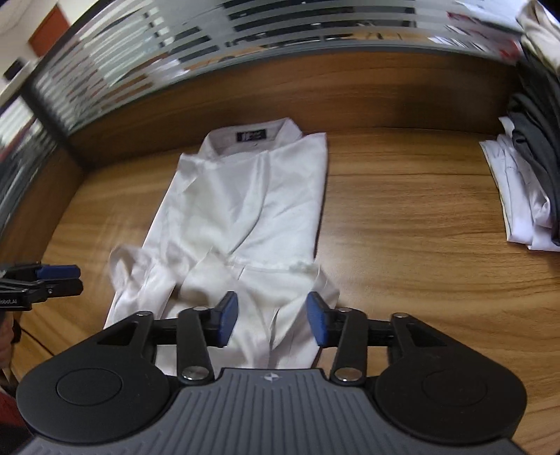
Point <338, 256> is how far from the camera (mm)? Format: JSON
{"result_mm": 247}

Say which is more distant from the camera: point <449, 188> or point <407, 282>. Format: JSON
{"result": "point <449, 188>"}

Distance of point <281, 337> from the lens (mm)? Format: JSON
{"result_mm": 224}

distance point <407, 282> and point <281, 337>
Measure in mm. Format: JSON
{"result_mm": 126}

Which is farther away in this picture, point <264, 26> or point <214, 73>? Format: JSON
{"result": "point <214, 73>"}

What's the camera's distance to point <443, 260> (mm)? Format: JSON
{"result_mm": 214}

